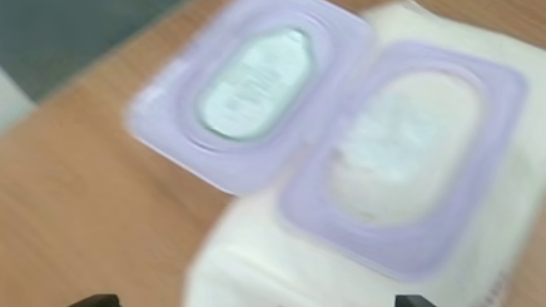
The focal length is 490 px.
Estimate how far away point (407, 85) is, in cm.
20.8
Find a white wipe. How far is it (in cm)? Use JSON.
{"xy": [274, 298], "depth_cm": 18.7}
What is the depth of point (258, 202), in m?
0.195
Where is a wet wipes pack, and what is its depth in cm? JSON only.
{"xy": [392, 154], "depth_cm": 19.0}
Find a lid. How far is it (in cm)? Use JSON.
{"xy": [236, 104], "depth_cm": 20.9}
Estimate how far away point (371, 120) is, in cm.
19.7
